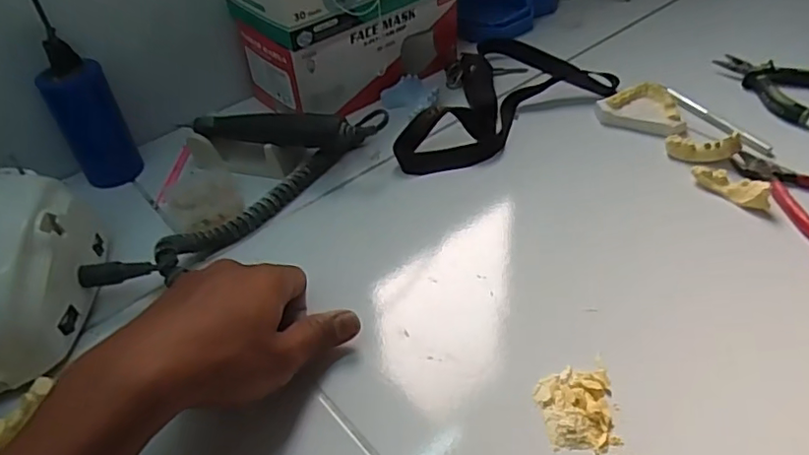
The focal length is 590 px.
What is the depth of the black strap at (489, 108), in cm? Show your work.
Edge pixels: (406, 173), (603, 72)
Real span ≈ 21.6 cm
Span in the image = √((603 − 406)² + (173 − 72)²) = 221 px
Distance = focal length × real span ÷ span in the image = 590 × 21.6 ÷ 221 = 57.7 cm
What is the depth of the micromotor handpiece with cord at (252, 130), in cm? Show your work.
Edge pixels: (80, 283), (388, 115)
Real span ≈ 28.9 cm
Span in the image = √((388 − 80)² + (283 − 115)²) = 351 px
Distance = focal length × real span ÷ span in the image = 590 × 28.9 ÷ 351 = 48.6 cm
